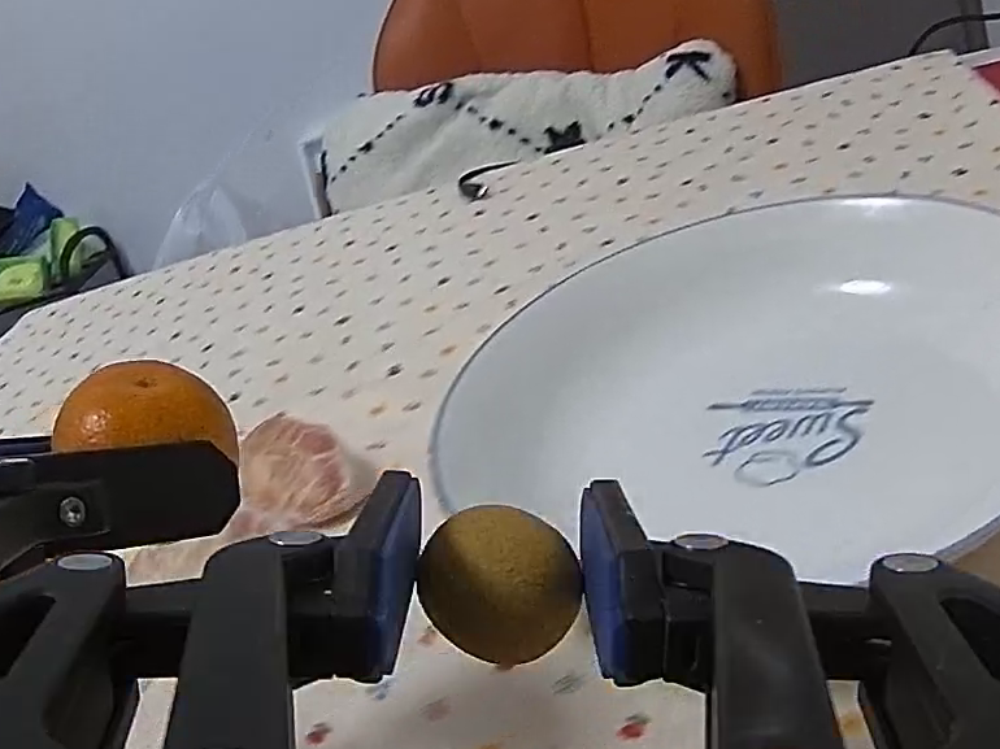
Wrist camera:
> Measure the width of the brownish-green fruit at <496, 583> from the image. Answer in a sentence.
The breadth of the brownish-green fruit at <496, 583> is about 2.2 cm.
> Range to the brownish-green fruit at <496, 583>? Answer in a sentence.
The z-distance from the camera to the brownish-green fruit at <496, 583> is 12.1 cm.
> Give the 3D distance separating the white plate at <837, 383> and the brownish-green fruit at <496, 583>. Answer in a sentence.
The distance of the white plate at <837, 383> from the brownish-green fruit at <496, 583> is about 21.6 cm.
